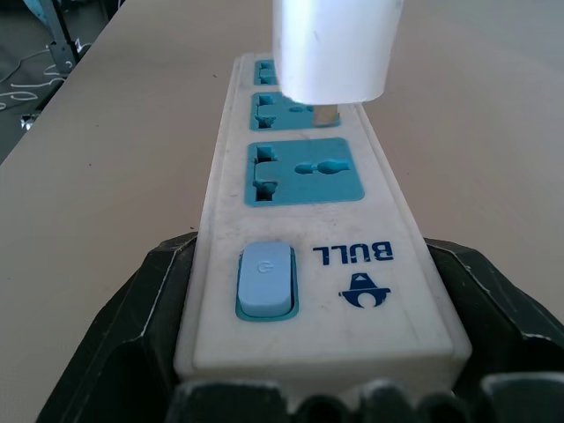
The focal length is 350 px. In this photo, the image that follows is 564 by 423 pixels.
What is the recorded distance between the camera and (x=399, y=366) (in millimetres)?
64

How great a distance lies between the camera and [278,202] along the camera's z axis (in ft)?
0.31

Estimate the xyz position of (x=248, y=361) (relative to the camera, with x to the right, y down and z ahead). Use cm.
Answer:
(-0.5, 2.8, 6.3)

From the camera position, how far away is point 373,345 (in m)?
0.07

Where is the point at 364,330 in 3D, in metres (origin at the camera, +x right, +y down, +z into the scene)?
(0.017, 0.024, 0.067)

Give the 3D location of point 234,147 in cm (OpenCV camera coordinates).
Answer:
(-1.4, -2.1, 11.7)

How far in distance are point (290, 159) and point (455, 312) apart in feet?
0.21

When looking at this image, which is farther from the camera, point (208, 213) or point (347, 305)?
point (208, 213)

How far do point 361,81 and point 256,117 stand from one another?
0.184 ft

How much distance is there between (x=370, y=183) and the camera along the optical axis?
100mm

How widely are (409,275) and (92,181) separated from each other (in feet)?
0.52

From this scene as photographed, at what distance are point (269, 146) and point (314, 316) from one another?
62 millimetres

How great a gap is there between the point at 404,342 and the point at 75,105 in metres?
0.25

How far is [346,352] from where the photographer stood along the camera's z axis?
64 millimetres

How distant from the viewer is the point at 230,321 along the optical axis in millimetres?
69

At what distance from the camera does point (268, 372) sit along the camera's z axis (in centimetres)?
6.3

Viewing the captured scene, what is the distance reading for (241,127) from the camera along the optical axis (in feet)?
0.41

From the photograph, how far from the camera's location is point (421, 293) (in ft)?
0.23

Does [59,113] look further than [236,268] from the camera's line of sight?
Yes

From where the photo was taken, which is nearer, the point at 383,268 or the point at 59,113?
the point at 383,268

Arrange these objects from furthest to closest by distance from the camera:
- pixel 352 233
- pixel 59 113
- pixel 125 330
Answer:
pixel 59 113
pixel 352 233
pixel 125 330

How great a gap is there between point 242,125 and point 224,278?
0.07 meters

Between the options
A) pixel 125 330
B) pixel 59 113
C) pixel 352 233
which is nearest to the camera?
pixel 125 330
